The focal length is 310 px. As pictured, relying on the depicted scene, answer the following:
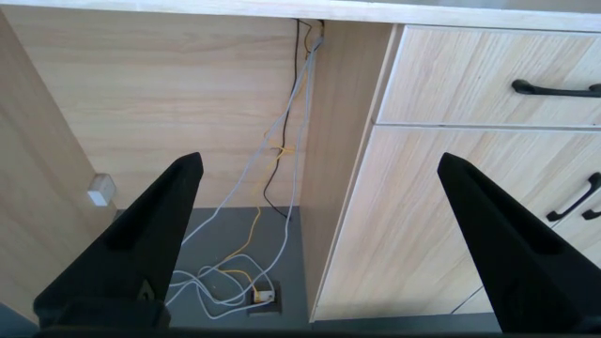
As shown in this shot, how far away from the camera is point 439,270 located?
70.4cm

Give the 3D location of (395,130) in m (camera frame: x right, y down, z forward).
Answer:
(0.119, -0.065, 0.399)

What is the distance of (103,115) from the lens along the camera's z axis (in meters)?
0.95

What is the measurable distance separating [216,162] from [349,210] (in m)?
0.70

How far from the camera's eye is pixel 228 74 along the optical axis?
872 mm

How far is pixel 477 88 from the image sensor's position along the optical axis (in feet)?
1.18

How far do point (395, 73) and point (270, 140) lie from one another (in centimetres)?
73.6

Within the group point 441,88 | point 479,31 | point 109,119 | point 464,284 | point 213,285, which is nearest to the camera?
point 479,31

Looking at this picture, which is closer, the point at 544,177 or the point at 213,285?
the point at 544,177

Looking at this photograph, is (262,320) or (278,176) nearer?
(262,320)

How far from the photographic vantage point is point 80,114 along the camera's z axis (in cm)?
94.4

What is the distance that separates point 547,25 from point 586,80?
103 millimetres

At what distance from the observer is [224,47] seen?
2.678 ft

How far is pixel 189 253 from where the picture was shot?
3.825 feet

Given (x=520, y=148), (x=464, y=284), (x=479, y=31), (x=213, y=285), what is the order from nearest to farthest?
(x=479, y=31) → (x=520, y=148) → (x=464, y=284) → (x=213, y=285)

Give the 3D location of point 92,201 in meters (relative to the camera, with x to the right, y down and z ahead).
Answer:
(-0.709, 0.065, 1.079)

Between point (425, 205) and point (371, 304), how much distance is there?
1.415ft

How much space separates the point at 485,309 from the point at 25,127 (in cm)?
131.3

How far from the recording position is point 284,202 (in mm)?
1281

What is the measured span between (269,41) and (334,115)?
342 millimetres

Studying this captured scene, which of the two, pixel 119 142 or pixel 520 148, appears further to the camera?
pixel 119 142

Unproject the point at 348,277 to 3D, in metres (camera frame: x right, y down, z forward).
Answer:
(0.108, 0.217, 0.723)

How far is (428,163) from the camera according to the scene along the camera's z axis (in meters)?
0.45
